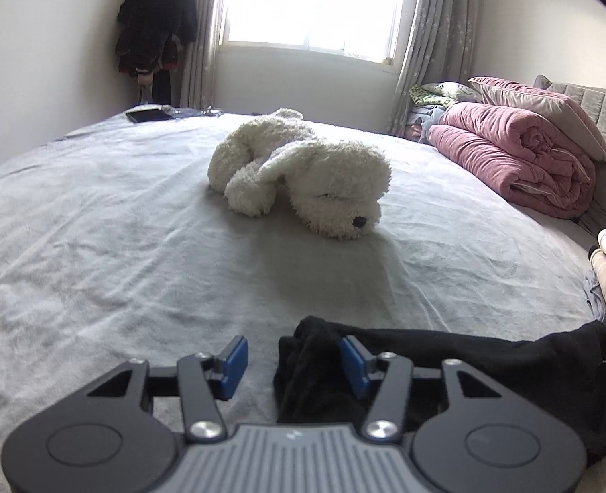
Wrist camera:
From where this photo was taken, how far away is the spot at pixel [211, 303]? roughly 0.224 metres
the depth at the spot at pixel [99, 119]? roughly 1.601 metres
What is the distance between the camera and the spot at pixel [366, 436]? roughly 0.055 metres
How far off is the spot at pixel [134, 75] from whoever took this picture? roughly 1.726 metres
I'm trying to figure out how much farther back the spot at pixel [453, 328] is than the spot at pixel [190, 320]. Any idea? roughly 0.035 metres
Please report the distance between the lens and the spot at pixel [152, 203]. roughly 0.358 metres
